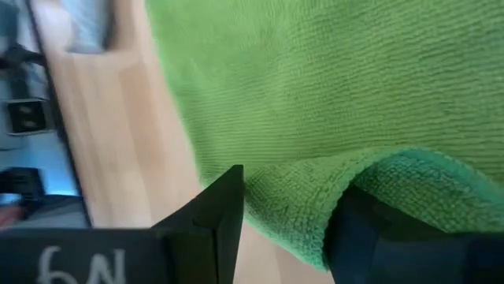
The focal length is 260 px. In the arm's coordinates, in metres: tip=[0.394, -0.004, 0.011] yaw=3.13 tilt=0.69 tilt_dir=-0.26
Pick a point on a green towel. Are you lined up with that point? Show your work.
Green towel: pixel (331, 90)
Where the gripper would land if lowered vertically: (276, 186)
Error right in the picture ≈ 0.019 m
Error up in the picture ≈ 0.040 m
Picture right, in the arm's axes = (cos(yaw), sin(yaw)) = (cos(3.13), sin(3.13)) = (-1.000, 0.012)
Picture up, in the arm's axes = (-sin(yaw), cos(yaw)) = (-0.012, -1.000)
Move = error right × picture right + error up × picture up = 0.019 × (-1.000, 0.012) + 0.040 × (-0.012, -1.000) = (-0.019, -0.040) m
Target = tip + move = (0.394, -0.004) + (-0.019, -0.040) = (0.375, -0.044) m
Length of the move = √((-0.019)² + (-0.040)²) = 0.044 m
Lined up (within 0.02 m)? 0.044 ≥ 0.02, so no
